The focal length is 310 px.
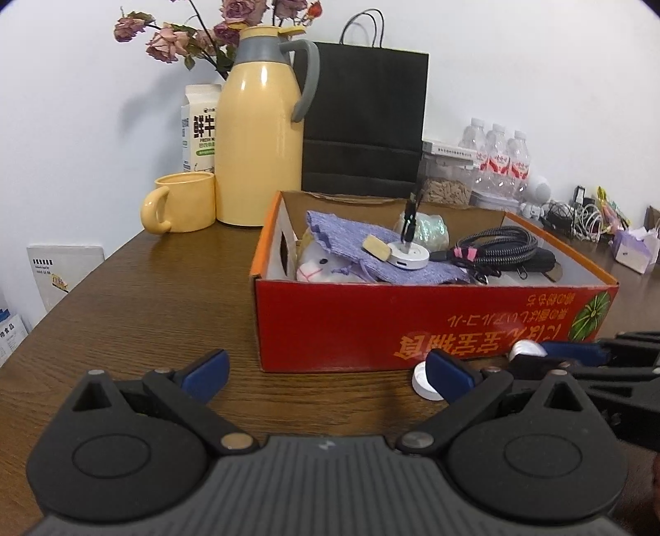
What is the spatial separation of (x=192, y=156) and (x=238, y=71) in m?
0.17

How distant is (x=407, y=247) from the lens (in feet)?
0.86

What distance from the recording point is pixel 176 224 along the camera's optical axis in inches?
16.22

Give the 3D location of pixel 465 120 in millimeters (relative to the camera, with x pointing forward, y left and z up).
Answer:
(610, -324, 366)

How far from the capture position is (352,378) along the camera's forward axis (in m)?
0.20

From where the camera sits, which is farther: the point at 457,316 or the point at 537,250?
the point at 537,250

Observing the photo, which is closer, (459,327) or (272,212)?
(459,327)

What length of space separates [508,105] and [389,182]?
409 mm

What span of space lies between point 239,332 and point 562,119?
0.93 metres

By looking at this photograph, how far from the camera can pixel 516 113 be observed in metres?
0.59

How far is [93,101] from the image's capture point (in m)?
0.54

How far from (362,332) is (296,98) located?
363mm

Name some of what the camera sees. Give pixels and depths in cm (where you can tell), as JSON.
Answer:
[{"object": "coiled black cable", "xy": [499, 243]}, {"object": "box", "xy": [330, 322], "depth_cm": 17.6}, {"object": "yellow mug", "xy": [181, 202], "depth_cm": 39.9}, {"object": "yellow jug", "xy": [259, 136], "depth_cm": 39.3}, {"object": "purple cloth", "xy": [369, 260], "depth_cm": 22.0}, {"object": "black paper bag", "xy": [363, 120], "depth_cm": 52.0}]

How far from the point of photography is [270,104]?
14.85 inches

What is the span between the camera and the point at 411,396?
0.608ft

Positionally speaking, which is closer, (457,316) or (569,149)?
(457,316)

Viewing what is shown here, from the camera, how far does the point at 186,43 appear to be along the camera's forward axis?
364 mm

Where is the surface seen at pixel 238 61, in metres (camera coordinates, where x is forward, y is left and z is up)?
(0.362, 0.133, 0.318)
